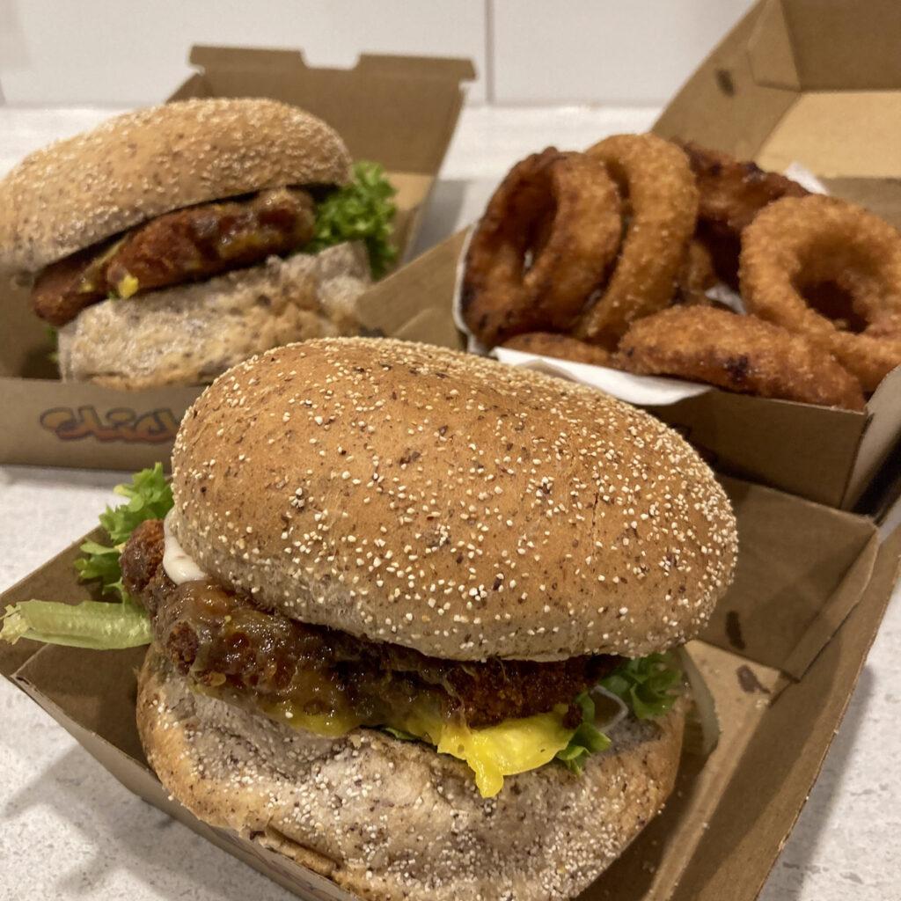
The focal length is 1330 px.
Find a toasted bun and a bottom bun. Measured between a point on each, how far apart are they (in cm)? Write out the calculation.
Toasted bun: at (451, 504), depth ~ 28.0 cm
Bottom bun: at (214, 322), depth ~ 41.8 cm
Difference in the image plane ~ 9.1 cm
Depth difference = 41.8 - 28.0 = 13.8 cm
Total distance = sqrt(difference in the image plane**2 + depth difference**2) = sqrt(9.1**2 + 13.8**2) = 16.5 cm
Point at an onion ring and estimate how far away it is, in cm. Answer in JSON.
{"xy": [736, 357], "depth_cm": 36.1}
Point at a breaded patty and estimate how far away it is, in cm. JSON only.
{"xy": [331, 653], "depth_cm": 29.4}
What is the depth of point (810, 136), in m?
0.487
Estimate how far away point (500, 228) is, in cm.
43.8
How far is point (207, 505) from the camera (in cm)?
29.0
